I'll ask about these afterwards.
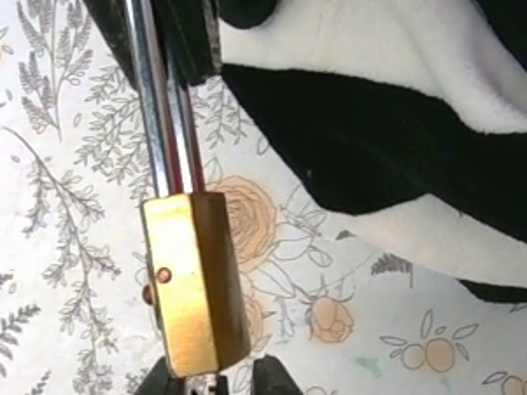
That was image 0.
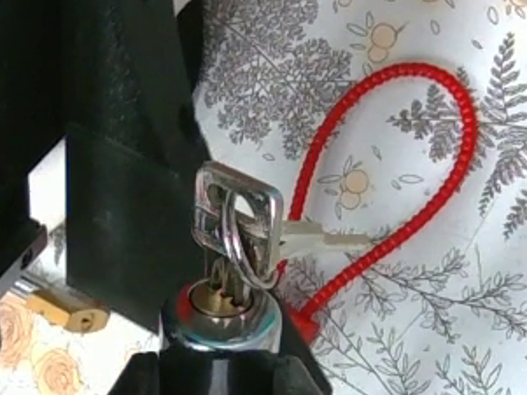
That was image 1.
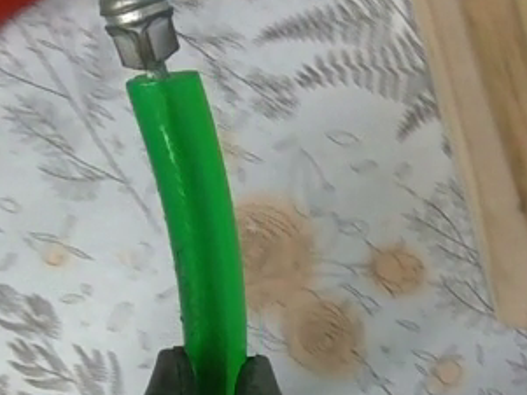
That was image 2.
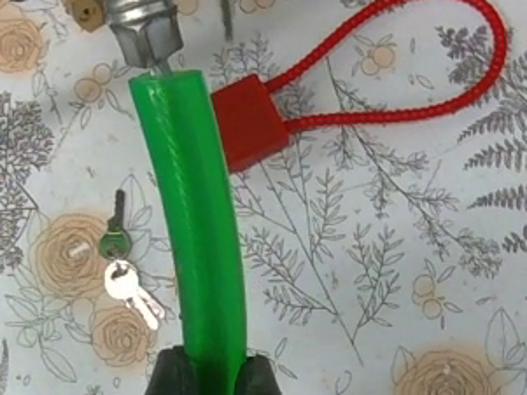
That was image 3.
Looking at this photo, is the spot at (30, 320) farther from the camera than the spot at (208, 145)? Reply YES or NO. YES.
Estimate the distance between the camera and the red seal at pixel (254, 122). The depth at the red seal at pixel (254, 122) is 13.0 inches.
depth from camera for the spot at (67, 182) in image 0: The camera sees the spot at (67, 182) in image 0 at a depth of 13.0 inches.
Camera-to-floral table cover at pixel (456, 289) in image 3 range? The range from the camera to the floral table cover at pixel (456, 289) in image 3 is 12.9 inches.
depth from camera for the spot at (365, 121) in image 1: Measured from the camera, the spot at (365, 121) in image 1 is 12.3 inches away.
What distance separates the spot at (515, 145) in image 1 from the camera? Relative to the camera, the spot at (515, 145) in image 1 sits at a depth of 11.3 inches.
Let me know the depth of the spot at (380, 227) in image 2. From where the picture was taken, the spot at (380, 227) in image 2 is about 11.8 inches away.
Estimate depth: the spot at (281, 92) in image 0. The distance between the lens and the spot at (281, 92) in image 0 is 10.8 inches.
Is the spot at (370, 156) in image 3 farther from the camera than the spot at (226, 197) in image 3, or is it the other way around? Checking the spot at (370, 156) in image 3 against the spot at (226, 197) in image 3, the farther from the camera turns out to be the spot at (370, 156) in image 3.
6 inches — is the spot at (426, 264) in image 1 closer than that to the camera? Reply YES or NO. NO.
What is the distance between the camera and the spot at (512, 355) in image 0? The range from the camera to the spot at (512, 355) in image 0 is 11.2 inches.
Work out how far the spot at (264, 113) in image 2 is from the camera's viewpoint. From the lens, the spot at (264, 113) in image 2 is about 11.8 inches away.
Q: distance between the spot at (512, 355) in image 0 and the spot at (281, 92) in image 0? distance from the spot at (512, 355) in image 0 to the spot at (281, 92) in image 0 is roughly 5.1 inches
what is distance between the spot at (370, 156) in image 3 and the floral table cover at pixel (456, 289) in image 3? The distance separating the spot at (370, 156) in image 3 and the floral table cover at pixel (456, 289) in image 3 is roughly 2.7 inches.
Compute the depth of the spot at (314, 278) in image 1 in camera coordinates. Relative to the camera, the spot at (314, 278) in image 1 sits at a depth of 12.2 inches.
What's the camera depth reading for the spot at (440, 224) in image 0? In camera coordinates, the spot at (440, 224) in image 0 has a depth of 10.2 inches.
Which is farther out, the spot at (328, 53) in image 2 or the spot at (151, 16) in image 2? Seen from the camera, of the spot at (328, 53) in image 2 and the spot at (151, 16) in image 2 the further one is the spot at (328, 53) in image 2.
